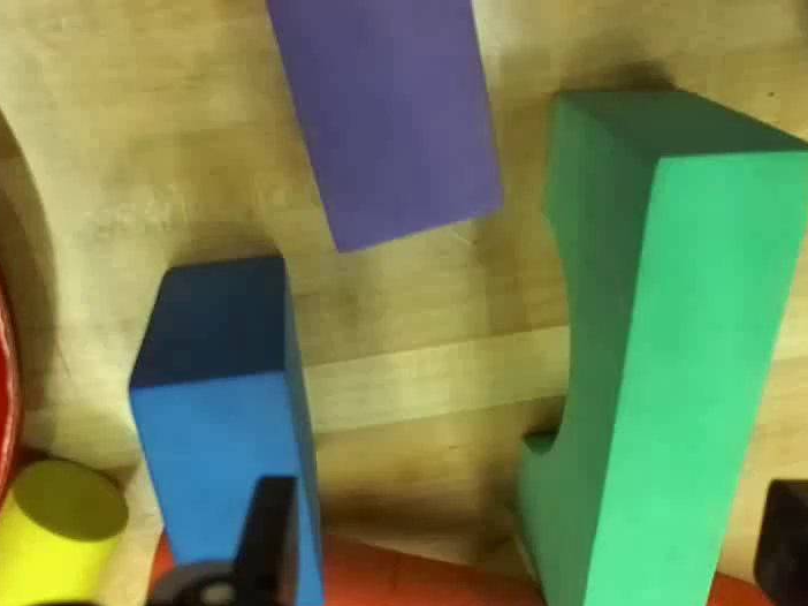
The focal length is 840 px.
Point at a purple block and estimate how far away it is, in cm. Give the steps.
Location: (382, 61)
Edges: (302, 127), (483, 80)
Span in the image = √((483 - 302)² + (127 - 80)²) = 187 px
Actual span ≈ 3.6 cm
Distance = focal length × actual span / span in the image = 840 × 3.6 / 187 = 16.2 cm
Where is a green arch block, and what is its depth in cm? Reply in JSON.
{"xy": [679, 188], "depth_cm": 17.6}
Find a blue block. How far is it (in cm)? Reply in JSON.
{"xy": [219, 401], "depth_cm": 18.9}
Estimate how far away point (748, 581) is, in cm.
34.1
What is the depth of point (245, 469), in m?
0.199
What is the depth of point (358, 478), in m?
0.300
